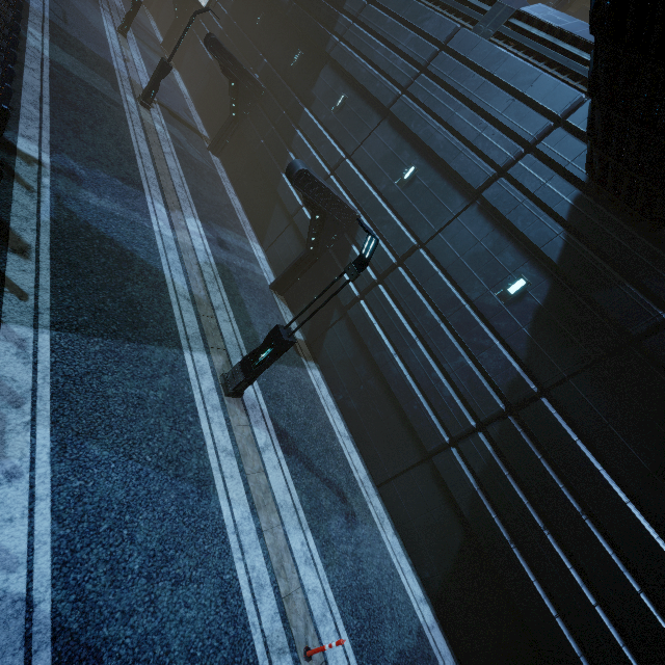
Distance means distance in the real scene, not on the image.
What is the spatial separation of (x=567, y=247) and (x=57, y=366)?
1223cm

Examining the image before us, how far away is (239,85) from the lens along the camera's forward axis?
1848 centimetres

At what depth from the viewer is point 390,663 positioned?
293 inches

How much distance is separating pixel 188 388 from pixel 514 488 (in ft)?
28.8

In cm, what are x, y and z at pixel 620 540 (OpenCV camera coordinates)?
(641, 463, 739)

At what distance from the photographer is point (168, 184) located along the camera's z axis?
46.0 feet

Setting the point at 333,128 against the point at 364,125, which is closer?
the point at 364,125

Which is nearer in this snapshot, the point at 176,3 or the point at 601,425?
the point at 601,425

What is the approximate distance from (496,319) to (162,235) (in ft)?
36.8

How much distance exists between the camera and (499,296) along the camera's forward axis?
9992 millimetres

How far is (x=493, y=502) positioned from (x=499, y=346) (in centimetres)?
425

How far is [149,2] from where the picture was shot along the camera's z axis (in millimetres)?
35062

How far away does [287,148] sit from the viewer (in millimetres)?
17141

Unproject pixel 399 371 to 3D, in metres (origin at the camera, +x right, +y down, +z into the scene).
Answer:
(2.26, 1.31, 11.22)

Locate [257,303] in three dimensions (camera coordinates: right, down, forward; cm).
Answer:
(-298, -113, 1315)

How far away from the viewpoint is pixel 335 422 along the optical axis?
1188cm

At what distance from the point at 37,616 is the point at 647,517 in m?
11.4

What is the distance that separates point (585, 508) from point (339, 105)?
17.6m

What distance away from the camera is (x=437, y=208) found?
461 inches

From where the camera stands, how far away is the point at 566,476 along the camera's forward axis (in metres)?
8.14

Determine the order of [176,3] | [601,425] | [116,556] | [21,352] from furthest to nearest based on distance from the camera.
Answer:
[176,3] → [601,425] → [21,352] → [116,556]

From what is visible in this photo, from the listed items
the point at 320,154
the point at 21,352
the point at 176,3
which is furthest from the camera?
the point at 176,3

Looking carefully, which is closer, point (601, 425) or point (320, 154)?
point (601, 425)
